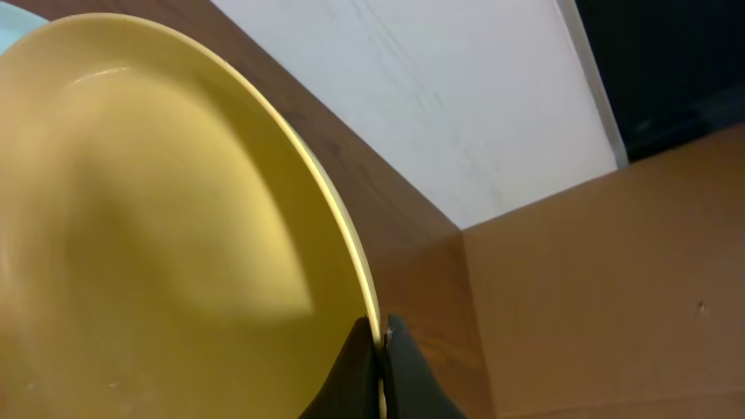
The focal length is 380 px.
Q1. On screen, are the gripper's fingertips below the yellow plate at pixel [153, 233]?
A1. yes

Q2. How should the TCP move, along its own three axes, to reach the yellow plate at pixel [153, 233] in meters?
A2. 0.074 m to the left, 0.010 m up, 0.042 m forward

